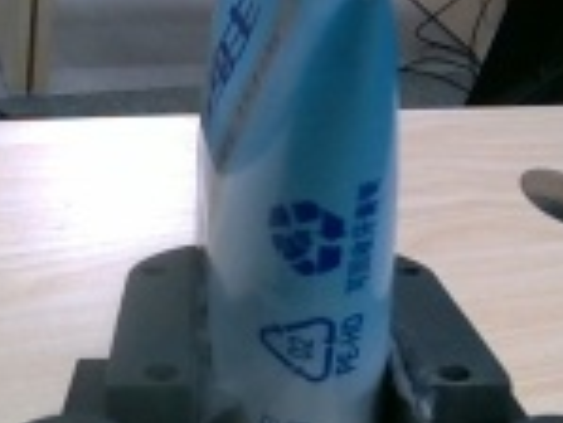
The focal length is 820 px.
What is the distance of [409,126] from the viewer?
18.95 inches

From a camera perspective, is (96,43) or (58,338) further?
(96,43)

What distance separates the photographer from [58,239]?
334mm

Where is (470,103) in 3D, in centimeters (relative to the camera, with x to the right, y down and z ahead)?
(35.1, -20.1, 161.1)

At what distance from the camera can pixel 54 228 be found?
33.9cm

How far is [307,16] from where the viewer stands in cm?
6.9

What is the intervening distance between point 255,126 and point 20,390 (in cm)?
22.6

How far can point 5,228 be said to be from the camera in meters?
0.331

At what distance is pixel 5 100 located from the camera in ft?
5.055

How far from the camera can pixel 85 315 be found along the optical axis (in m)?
0.306

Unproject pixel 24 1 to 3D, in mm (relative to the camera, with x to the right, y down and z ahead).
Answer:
(-470, -382, 1479)

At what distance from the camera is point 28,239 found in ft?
1.081

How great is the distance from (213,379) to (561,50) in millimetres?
1558

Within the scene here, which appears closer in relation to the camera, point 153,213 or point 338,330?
point 338,330

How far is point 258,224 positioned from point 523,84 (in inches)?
62.06

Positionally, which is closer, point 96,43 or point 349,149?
point 349,149

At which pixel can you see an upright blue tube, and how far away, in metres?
(300,281), 0.075 metres
